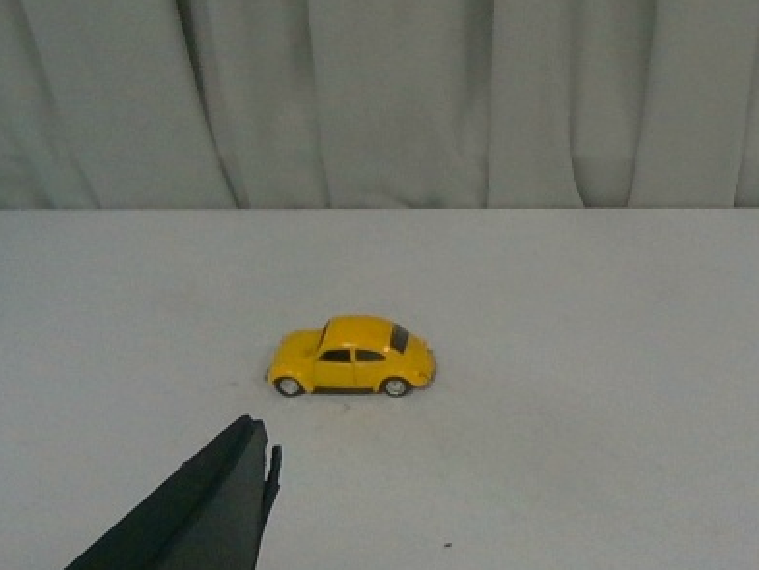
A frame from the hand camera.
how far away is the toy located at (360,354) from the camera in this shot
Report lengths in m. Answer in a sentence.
The camera sees the toy located at (360,354) at a depth of 0.456m.

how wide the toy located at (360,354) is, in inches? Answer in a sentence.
The toy located at (360,354) measures 1.8in across.

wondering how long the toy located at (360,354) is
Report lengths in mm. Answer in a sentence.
Physically, the toy located at (360,354) is about 97mm in length.

